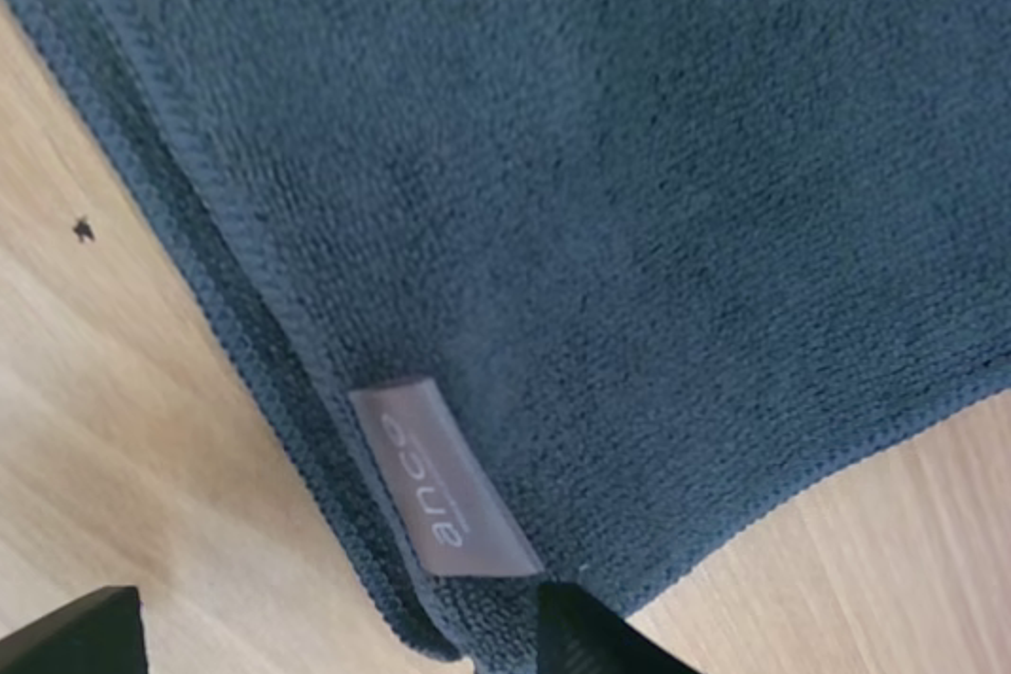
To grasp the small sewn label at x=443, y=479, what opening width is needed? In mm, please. 17
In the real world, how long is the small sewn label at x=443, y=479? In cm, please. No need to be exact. 4
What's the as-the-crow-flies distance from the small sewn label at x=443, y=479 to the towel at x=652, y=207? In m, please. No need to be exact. 0.06
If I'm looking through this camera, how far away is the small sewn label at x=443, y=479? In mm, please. 129
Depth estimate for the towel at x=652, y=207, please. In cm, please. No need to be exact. 13
